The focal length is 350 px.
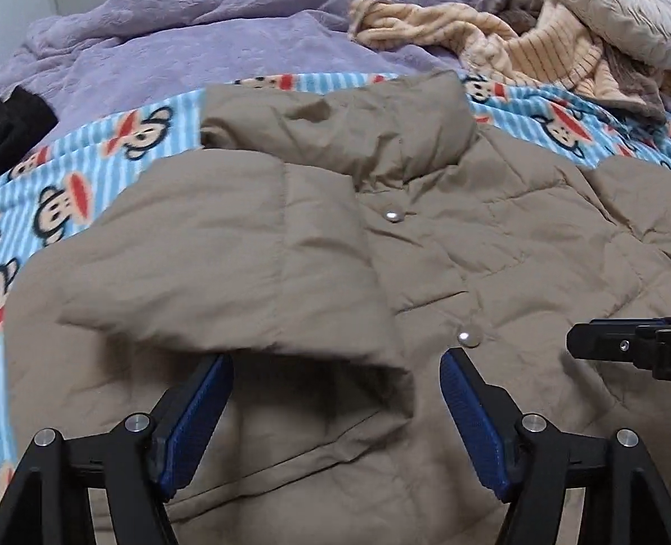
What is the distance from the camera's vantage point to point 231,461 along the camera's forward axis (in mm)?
123

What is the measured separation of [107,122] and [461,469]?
0.42m

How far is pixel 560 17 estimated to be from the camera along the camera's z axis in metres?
0.37

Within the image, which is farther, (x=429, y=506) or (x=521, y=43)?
(x=521, y=43)

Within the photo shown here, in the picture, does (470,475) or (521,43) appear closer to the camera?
(470,475)

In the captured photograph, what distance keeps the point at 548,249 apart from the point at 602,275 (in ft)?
0.17

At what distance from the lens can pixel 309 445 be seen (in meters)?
0.13

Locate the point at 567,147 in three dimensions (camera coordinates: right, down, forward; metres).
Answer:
(0.283, -0.150, 0.334)

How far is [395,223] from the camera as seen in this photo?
0.23 metres

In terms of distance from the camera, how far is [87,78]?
389 mm

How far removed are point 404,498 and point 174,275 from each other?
0.430ft

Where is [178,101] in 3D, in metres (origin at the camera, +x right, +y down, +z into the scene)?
(-0.170, -0.183, 0.313)

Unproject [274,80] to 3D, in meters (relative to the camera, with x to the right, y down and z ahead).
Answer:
(-0.066, -0.208, 0.334)

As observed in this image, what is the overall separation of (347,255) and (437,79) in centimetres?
23.1

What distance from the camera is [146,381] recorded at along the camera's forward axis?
137mm

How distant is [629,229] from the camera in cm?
23.4

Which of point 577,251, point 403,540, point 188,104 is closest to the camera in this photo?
point 403,540

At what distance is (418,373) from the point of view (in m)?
0.17

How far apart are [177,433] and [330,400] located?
8.4cm

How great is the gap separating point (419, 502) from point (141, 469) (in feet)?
0.38

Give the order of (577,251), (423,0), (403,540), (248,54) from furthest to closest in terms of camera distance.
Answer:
(423,0) → (248,54) → (577,251) → (403,540)

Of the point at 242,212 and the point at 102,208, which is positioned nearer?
the point at 242,212

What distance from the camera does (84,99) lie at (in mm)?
359
